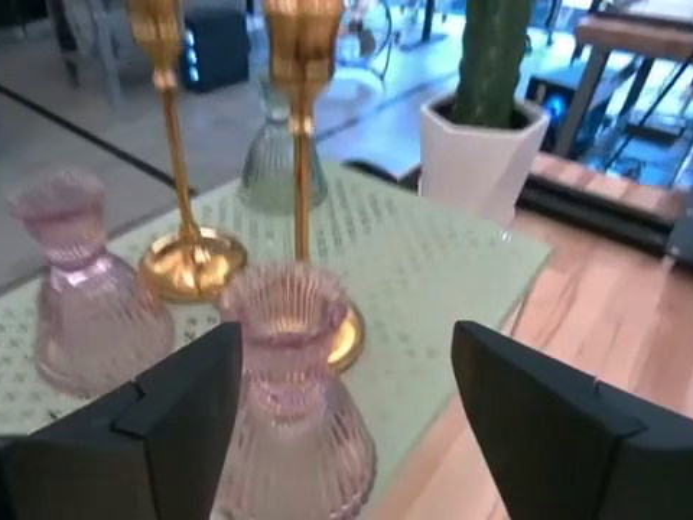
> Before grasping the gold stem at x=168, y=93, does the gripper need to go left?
Yes
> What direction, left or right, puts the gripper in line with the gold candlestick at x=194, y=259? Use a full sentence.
The side of the gripper that the gold candlestick at x=194, y=259 is on is the left.
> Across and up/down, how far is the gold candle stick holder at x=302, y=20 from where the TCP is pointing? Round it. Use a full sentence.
Relative to where the gripper currently aims, the gold candle stick holder at x=302, y=20 lies 1 cm to the left and 8 cm up.
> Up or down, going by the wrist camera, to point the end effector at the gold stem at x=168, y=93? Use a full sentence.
As shown by the wrist cam, the gripper reaches the gold stem at x=168, y=93 in aim by moving up.
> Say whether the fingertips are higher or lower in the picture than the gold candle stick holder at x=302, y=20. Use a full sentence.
The fingertips are lower in the picture.
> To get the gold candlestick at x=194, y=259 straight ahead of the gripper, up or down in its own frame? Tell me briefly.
Shift down.
